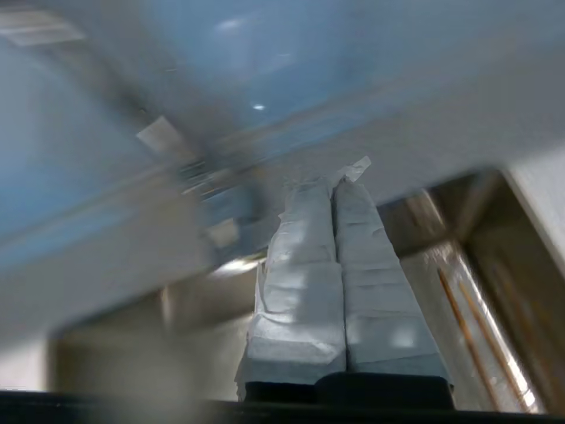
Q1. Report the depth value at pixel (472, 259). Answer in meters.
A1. It's 0.515 meters away.

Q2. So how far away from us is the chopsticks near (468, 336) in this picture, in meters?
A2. 0.497 meters.

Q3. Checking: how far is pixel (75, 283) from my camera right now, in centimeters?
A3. Its depth is about 46.2 centimeters.

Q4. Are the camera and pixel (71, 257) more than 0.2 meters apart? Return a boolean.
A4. True

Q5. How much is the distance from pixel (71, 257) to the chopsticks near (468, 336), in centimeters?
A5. About 52.1 centimeters.

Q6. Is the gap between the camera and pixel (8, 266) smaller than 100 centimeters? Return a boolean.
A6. True

